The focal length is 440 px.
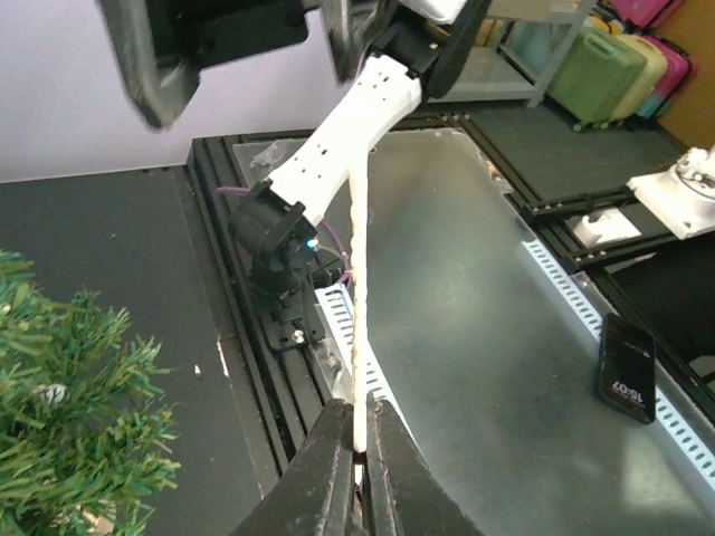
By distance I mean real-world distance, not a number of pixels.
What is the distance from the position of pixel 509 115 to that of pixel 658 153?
100.2 cm

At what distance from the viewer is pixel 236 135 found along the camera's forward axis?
746mm

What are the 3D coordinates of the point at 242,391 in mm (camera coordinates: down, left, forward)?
(134, 131, 492)

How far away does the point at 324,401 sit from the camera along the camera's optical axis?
496 mm

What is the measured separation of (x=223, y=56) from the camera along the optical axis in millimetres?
191

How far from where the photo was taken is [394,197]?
2.437 ft

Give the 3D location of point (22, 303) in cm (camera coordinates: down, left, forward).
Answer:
(1.2, 12.4, 16.0)

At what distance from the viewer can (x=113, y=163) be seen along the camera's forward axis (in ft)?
2.27

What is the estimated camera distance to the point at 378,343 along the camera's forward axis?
0.56 metres

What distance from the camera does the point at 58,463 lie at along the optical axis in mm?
222

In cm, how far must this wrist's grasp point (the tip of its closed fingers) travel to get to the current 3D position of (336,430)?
2.1

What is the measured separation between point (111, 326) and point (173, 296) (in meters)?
0.27

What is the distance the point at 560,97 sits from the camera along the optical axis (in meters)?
2.74

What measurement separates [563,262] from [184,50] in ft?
2.27

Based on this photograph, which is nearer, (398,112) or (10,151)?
(398,112)

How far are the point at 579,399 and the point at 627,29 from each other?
312.1cm

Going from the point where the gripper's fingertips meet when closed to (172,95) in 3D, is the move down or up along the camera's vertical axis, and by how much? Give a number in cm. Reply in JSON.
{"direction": "up", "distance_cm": 9.1}

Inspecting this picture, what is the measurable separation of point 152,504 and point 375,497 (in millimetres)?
438

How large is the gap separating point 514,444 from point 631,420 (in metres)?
0.18

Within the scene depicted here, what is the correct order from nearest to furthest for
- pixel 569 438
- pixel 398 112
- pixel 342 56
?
pixel 342 56 < pixel 398 112 < pixel 569 438

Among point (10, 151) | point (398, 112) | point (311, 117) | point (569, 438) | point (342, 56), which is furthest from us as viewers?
point (311, 117)

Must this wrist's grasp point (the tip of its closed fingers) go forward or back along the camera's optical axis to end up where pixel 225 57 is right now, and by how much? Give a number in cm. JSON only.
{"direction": "forward", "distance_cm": 9.6}

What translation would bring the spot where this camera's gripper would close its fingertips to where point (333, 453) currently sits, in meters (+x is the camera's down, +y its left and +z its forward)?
(-0.005, 0.005, -0.028)

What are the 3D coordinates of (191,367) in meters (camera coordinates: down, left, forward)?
(0.108, 0.188, 0.489)

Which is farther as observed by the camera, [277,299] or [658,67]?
[658,67]

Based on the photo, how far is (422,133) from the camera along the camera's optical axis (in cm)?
88.2
